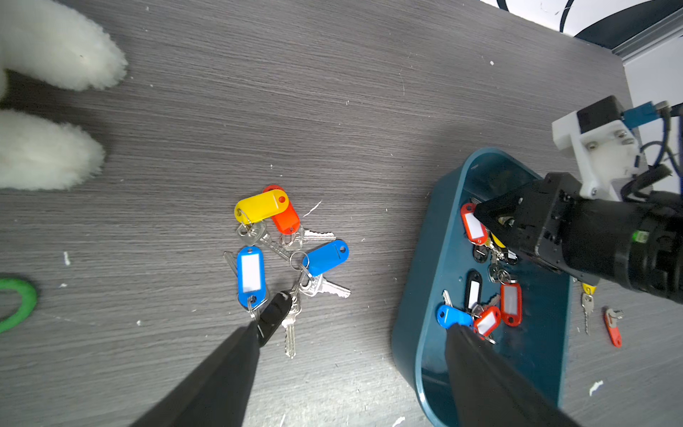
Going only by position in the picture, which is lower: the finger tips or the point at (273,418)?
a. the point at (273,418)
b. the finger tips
a
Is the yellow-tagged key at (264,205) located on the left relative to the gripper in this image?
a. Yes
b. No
a
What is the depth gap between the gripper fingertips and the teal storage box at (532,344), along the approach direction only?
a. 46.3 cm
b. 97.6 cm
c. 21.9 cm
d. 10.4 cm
d
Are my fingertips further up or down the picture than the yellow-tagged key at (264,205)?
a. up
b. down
b
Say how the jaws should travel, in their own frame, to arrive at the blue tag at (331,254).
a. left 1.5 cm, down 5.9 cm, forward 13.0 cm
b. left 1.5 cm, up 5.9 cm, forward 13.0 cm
a
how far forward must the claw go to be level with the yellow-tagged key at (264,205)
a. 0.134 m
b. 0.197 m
a
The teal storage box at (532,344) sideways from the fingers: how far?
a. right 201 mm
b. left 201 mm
a
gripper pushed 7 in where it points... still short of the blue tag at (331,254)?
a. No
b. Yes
a
